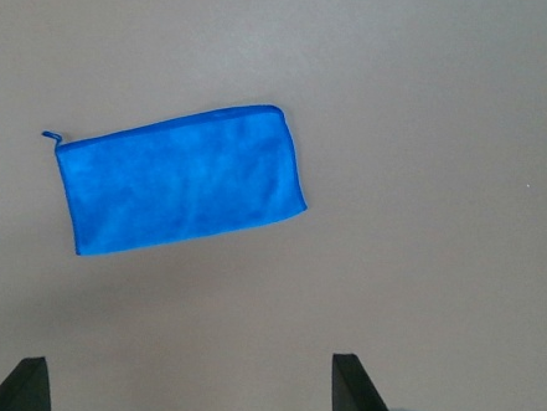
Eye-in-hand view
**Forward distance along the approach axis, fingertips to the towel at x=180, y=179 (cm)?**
Around 44.5 cm

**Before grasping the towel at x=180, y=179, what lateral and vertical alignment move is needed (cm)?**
Left 3.8 cm and up 2.1 cm

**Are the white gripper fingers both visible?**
both visible, but they're black, not white

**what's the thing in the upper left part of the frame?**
a folded blue cloth

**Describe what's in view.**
A folded blue cloth with a small hanging loop lies on a plain grey surface, with two dark gripper fingers at the bottom edge.

